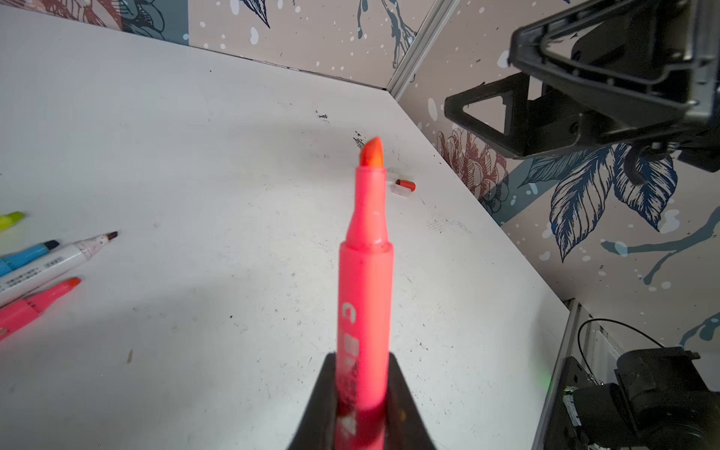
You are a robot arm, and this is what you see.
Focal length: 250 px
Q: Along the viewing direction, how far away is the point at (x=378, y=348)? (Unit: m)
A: 0.066
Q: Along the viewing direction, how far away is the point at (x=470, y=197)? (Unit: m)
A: 0.625
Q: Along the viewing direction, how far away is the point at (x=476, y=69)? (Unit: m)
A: 0.648
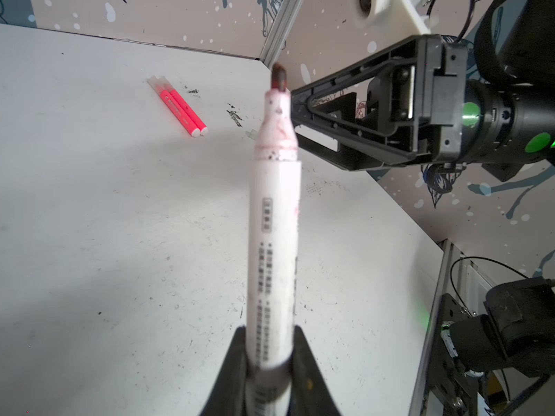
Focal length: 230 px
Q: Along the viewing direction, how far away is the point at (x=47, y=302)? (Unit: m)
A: 0.180
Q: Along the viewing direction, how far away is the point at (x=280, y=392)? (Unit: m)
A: 0.063
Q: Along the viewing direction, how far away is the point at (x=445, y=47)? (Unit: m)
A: 0.140
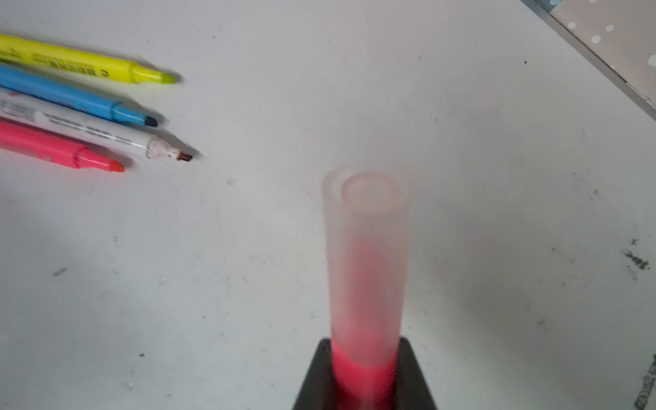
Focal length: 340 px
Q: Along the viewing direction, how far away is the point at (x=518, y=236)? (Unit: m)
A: 0.266
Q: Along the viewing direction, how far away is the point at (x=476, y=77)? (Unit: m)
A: 0.285
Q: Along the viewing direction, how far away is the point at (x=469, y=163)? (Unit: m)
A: 0.270
